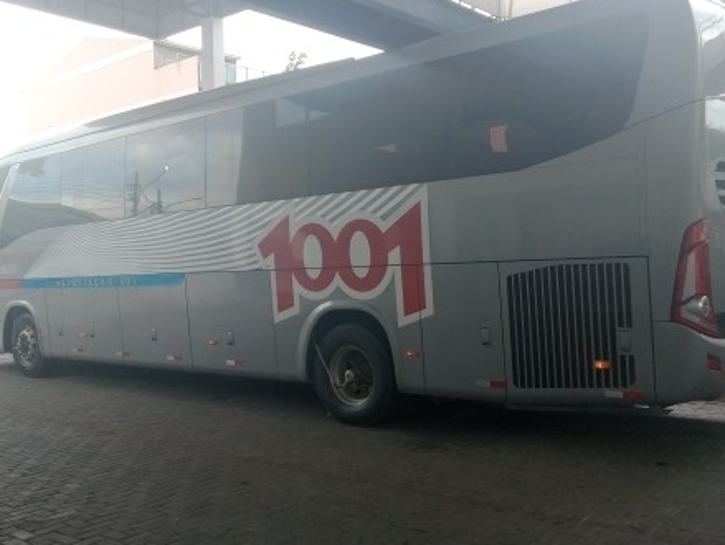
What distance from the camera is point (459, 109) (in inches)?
286

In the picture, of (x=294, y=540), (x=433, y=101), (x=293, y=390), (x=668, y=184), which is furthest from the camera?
(x=293, y=390)

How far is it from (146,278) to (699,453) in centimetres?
693

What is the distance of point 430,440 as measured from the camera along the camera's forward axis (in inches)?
296

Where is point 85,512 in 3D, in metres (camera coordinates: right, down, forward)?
(-1.91, 1.66, 5.45)

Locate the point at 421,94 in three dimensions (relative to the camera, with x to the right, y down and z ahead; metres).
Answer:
(0.57, -1.71, 7.59)

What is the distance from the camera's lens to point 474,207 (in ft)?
23.6

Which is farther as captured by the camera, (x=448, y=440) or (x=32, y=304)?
(x=32, y=304)

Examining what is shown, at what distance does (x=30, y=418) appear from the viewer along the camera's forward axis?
9.03 metres

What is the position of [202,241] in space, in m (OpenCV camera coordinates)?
(-1.95, -0.37, 9.60)

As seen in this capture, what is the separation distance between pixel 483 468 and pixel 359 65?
4.19 meters

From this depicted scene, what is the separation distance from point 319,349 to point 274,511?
3186 mm

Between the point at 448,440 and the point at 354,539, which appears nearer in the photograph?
the point at 354,539

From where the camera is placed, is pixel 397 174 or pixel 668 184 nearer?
pixel 668 184

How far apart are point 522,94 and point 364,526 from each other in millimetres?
3893

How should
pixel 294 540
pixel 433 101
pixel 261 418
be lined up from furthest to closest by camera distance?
pixel 261 418
pixel 433 101
pixel 294 540

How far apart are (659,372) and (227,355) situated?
16.7 ft

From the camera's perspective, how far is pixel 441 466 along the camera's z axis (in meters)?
6.53

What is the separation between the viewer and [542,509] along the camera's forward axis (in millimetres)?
5336

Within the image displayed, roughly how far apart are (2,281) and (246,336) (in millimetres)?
6018

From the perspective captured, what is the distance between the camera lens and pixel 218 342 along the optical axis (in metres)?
9.48

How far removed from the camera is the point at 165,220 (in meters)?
10.0

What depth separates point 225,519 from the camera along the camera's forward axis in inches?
206
